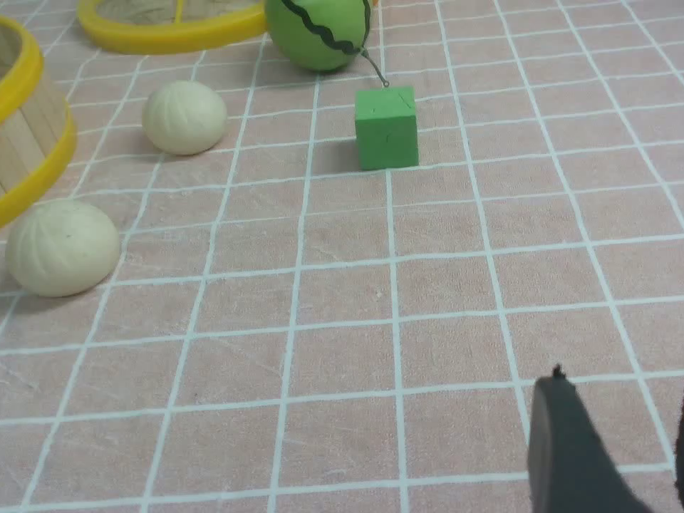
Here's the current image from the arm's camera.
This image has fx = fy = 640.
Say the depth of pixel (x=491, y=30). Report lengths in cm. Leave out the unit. 48.3
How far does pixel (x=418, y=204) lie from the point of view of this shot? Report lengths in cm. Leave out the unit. 34.6
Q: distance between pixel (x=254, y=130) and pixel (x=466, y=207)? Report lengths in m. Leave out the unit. 0.160
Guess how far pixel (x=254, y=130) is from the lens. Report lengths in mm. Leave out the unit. 425
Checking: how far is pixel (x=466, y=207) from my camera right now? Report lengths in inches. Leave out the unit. 13.3
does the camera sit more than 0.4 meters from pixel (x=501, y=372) Nope
